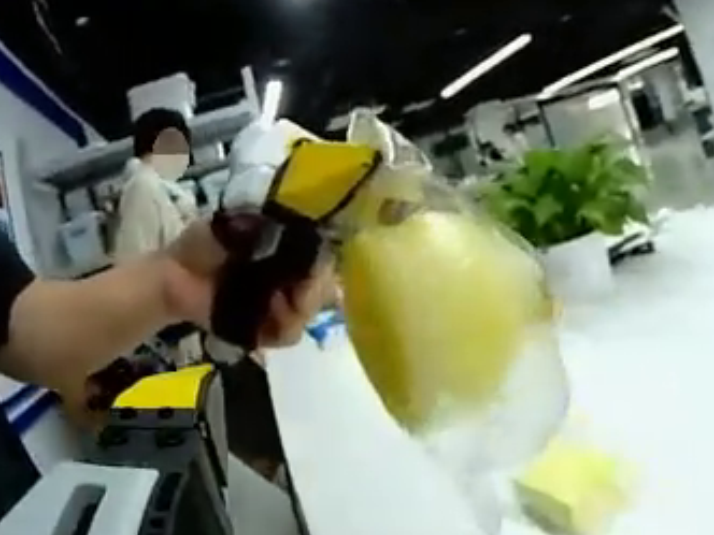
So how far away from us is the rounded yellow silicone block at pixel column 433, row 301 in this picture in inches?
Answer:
5.4
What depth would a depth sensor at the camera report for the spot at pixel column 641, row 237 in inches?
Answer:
37.2
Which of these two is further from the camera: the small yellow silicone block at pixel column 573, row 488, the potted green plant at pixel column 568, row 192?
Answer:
potted green plant
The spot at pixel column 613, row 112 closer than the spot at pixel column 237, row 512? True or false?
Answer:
false
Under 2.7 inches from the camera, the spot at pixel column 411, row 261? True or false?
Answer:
false
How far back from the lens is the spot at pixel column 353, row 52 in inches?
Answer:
174.4
